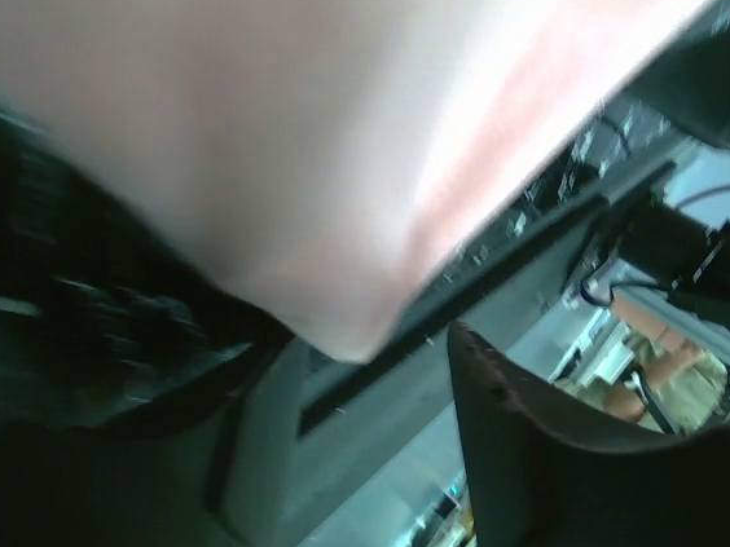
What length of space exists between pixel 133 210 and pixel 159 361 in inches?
1.70

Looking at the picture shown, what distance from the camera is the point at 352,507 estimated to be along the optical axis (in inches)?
13.59

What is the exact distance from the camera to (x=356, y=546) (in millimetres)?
447

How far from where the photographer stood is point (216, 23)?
0.263 feet

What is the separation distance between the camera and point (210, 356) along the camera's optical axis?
0.436ft

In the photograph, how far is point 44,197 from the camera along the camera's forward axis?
0.08 meters

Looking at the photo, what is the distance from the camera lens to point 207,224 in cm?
10.3

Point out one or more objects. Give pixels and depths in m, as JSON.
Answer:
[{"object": "salmon-pink t-shirt", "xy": [290, 118], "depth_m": 0.098}]

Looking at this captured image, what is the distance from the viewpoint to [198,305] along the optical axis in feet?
0.39

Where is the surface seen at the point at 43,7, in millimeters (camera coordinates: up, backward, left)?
(34, -64, 41)

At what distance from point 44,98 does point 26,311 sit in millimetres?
38

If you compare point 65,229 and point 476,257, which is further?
point 476,257

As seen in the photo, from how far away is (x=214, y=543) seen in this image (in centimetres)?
7.2

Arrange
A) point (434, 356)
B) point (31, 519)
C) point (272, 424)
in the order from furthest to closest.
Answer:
point (434, 356), point (272, 424), point (31, 519)

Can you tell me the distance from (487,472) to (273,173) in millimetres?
71

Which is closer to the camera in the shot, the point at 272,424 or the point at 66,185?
the point at 66,185

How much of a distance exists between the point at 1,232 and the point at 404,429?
0.909 feet

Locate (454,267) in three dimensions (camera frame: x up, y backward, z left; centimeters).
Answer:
(0.3, -22.7, -4.1)
